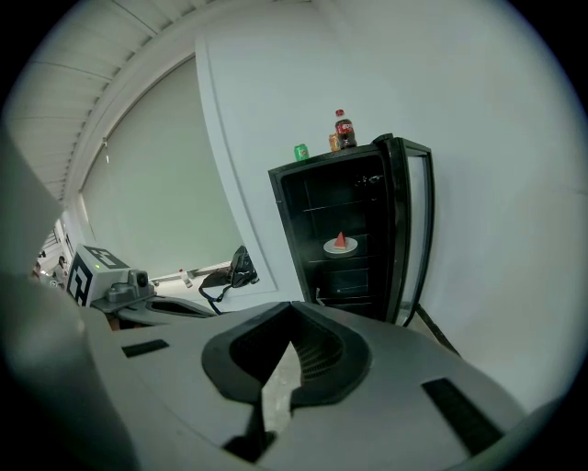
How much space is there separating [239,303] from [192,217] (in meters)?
0.826

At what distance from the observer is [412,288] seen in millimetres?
609

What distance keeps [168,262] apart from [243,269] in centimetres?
94.2

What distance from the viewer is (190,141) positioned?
0.690m

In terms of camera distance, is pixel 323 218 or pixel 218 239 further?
pixel 218 239

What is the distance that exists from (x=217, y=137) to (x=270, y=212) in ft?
1.873

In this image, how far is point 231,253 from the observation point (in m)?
0.988

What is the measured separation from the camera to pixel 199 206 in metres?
0.876

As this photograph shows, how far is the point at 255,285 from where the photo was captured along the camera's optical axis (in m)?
1.000

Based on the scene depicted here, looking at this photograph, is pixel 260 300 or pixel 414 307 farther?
pixel 260 300

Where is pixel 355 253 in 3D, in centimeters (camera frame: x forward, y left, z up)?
(54.3, -25.4, -7.9)

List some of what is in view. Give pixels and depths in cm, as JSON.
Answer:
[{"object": "soda bottle", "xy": [344, 128], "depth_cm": 37.6}]

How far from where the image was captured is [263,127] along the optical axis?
632 millimetres

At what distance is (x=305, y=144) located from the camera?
2.093 ft

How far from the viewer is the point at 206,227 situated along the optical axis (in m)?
0.933

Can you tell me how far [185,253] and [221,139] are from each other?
0.992m

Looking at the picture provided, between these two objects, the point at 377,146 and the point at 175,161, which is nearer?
the point at 377,146

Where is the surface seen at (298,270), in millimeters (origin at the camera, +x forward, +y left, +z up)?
(531, -18, -143)
